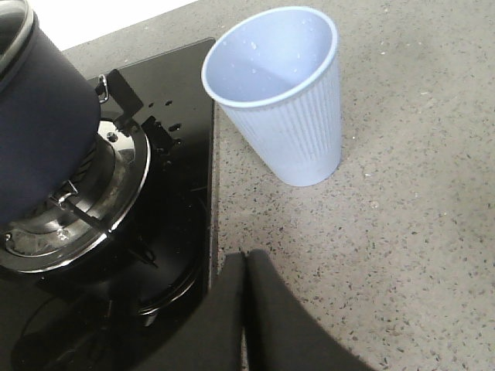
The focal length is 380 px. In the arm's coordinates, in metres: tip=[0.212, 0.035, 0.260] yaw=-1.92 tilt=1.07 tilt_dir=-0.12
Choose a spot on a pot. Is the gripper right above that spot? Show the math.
Pot: at (49, 103)
Spot straight below the gripper: (344, 365)
Error right in the picture ≈ -0.146 m
Error up in the picture ≈ 0.154 m
Picture right, in the arm's axes = (cos(yaw), sin(yaw)) = (cos(-1.92), sin(-1.92)) = (-0.342, -0.940)
Picture up, in the arm's axes = (-sin(yaw), cos(yaw)) = (0.940, -0.342)
Move = error right · picture right + error up · picture up = -0.146 · (-0.342, -0.940) + 0.154 · (0.940, -0.342) = (0.195, 0.085) m
Goal = tip + move = (0.212, 0.035) + (0.195, 0.085) = (0.407, 0.120) m
Length of the move = √(0.195² + 0.085²) = 0.213 m
Lined up (within 0.02 m)? 0.213 ≥ 0.02, so no
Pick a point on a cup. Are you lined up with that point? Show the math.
Cup: at (271, 71)
Spot straight below the gripper: (344, 365)
Error right in the picture ≈ -0.005 m
Error up in the picture ≈ 0.182 m
Picture right, in the arm's axes = (cos(yaw), sin(yaw)) = (cos(-1.92), sin(-1.92)) = (-0.342, -0.940)
Picture up, in the arm's axes = (-sin(yaw), cos(yaw)) = (0.940, -0.342)
Move = error right · picture right + error up · picture up = -0.005 · (-0.342, -0.940) + 0.182 · (0.940, -0.342) = (0.173, -0.058) m
Goal = tip + move = (0.212, 0.035) + (0.173, -0.058) = (0.385, -0.023) m
Length of the move = √(0.173² + (-0.058)²) = 0.182 m
Lined up (within 0.02 m)? 0.182 ≥ 0.02, so no
